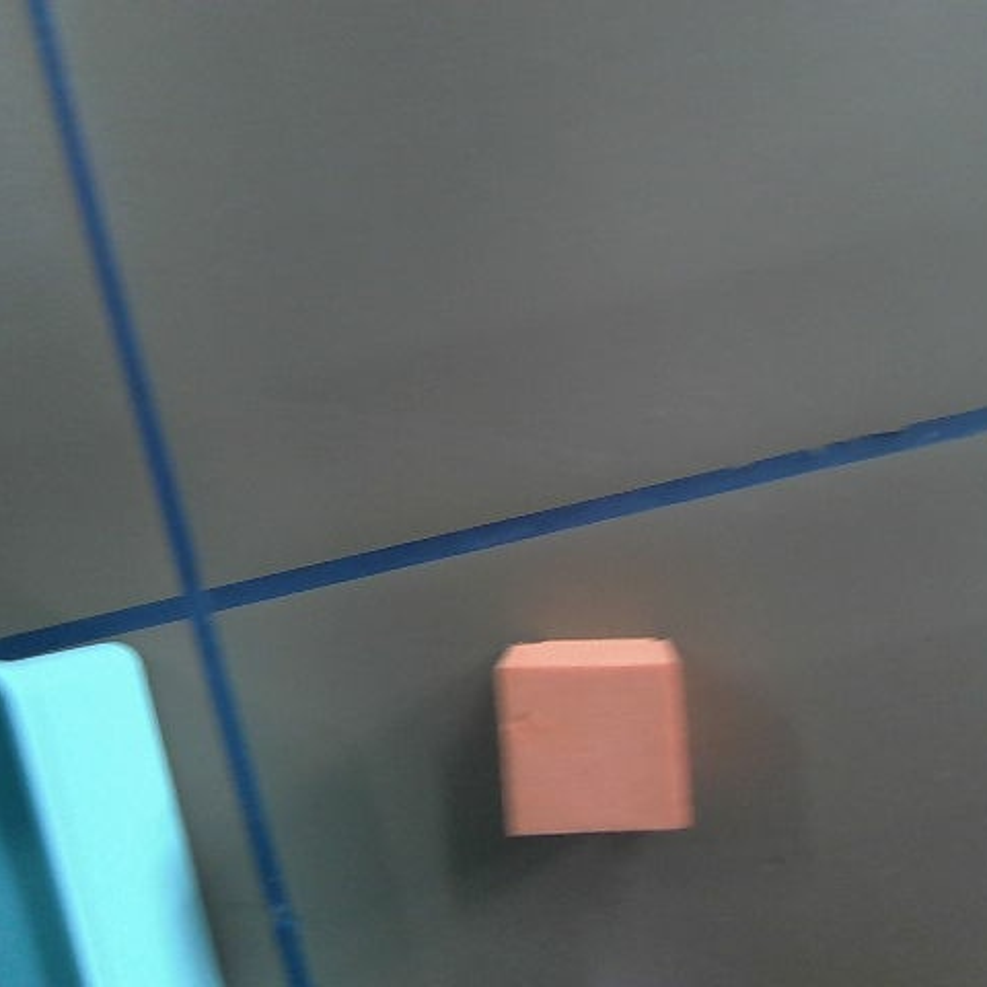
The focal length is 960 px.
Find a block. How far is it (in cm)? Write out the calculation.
Location: (589, 710)
Endpoints: (501, 743), (685, 730)
Size in pixels = √((685 - 501)² + (743 - 730)²) = 184 px
Physical size ≈ 6.2 cm
Depth = focal length · physical size / size in pixels = 960 · 6.2 / 184 = 32.3 cm
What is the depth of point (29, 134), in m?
0.357
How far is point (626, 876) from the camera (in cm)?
37.2
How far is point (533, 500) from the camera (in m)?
0.367
